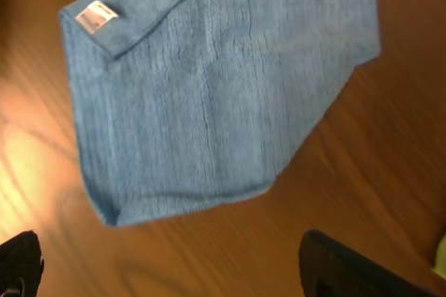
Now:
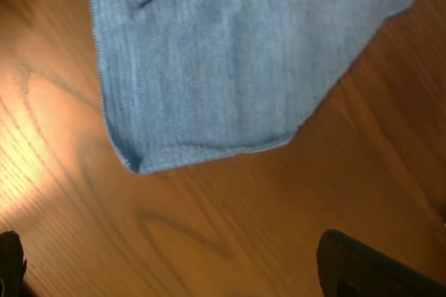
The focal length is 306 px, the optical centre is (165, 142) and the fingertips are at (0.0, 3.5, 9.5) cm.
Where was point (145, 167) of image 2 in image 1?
[123, 220]
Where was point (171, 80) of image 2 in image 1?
[148, 130]
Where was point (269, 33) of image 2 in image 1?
[244, 82]
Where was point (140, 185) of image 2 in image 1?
[119, 237]
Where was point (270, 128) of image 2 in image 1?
[249, 176]
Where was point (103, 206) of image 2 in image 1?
[82, 260]
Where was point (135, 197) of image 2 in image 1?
[114, 250]
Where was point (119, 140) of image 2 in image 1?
[95, 193]
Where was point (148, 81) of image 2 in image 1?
[125, 132]
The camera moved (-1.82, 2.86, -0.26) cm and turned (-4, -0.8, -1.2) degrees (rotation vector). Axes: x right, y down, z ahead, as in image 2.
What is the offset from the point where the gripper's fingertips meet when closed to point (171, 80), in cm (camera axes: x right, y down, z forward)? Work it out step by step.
In image 1: (148, 130)
Lens distortion: small
Corrected for the turn = (148, 130) rotated by (4, 0.8, 1.2) degrees = (153, 108)
Disparity in y = 108 - 80 = 28 px
Pixels from centre = 108 - 142 = -34 px
Depth = (focal length * move down - pixels from centre * move ahead) / disparity = (306 * 2.86 - (-34) * (-0.26)) / 28 = (875.16 - 8.84) / 28 = 866.32 / 28 = 30.9 cm
Right of the camera = (x - centre x) * depth / focal length = (171 - 165) * 30.9 / 306 = 0.6 cm
Down from the camera = (y - centre y) * depth / focal length = (80 - 142) * 30.9 / 306 = -6.3 cm
Offset = (right, down, depth) - fingertips = (0.6, -6.3, 30.9) - (0.0, 3.5, 9.5) = (0.6, -9.8, 21.4) cm
Between the fingers? no
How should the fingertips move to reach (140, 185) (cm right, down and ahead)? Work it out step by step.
In image 1: (119, 237)
Lens distortion: small
Corrected for the turn = (119, 237) rotated by (4, 0.8, 1.2) degrees = (122, 213)
Disparity in y = 213 - 185 = 28 px
Pixels from centre = 213 - 142 = 71 px
Depth = (focal length * move down - pixels from centre * move ahead) / disparity = (306 * 2.86 - 71 * (-0.26)) / 28 = (875.16 - (-18.46)) / 28 = 893.62 / 28 = 31.9 cm
Right of the camera = (x - centre x) * depth / focal length = (140 - 165) * 31.9 / 306 = -2.6 cm
Down from the camera = (y - centre y) * depth / focal length = (185 - 142) * 31.9 / 306 = 4.5 cm
Offset = (right, down, depth) - fingertips = (-2.6, 4.5, 31.9) - (0.0, 3.5, 9.5) = (-2.6, 1.0, 22.4) cm
Between the fingers? no
